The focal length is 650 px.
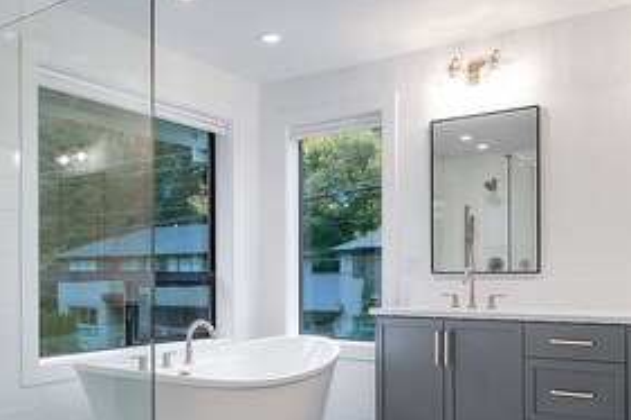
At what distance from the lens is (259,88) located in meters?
4.82

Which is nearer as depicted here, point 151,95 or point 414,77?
point 151,95

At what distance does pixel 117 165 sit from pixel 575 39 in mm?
2517

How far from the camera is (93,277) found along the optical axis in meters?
2.75

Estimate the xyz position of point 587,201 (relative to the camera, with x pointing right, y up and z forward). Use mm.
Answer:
(1437, 29, 3600)

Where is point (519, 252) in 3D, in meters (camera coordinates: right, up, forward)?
(1.14, -0.26, 3.75)

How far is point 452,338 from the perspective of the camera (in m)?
3.38

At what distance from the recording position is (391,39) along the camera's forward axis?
3.98 metres

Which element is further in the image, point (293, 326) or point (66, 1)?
point (293, 326)

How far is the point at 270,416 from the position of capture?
9.86 ft

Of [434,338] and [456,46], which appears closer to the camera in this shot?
[434,338]

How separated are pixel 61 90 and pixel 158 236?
136 cm

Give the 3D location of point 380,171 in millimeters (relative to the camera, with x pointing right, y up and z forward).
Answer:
(416, 234, 4377)

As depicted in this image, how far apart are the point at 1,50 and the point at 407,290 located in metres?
2.64

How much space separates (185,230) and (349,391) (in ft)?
5.05

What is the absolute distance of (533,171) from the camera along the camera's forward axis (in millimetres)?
3756

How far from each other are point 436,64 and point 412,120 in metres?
0.36

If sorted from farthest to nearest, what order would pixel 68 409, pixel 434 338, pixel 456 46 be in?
1. pixel 456 46
2. pixel 434 338
3. pixel 68 409

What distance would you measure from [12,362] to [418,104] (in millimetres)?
2796

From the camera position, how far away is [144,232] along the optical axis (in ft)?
9.21

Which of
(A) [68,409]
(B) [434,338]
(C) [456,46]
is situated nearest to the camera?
(A) [68,409]

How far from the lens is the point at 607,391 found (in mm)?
2966

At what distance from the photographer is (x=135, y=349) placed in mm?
2646
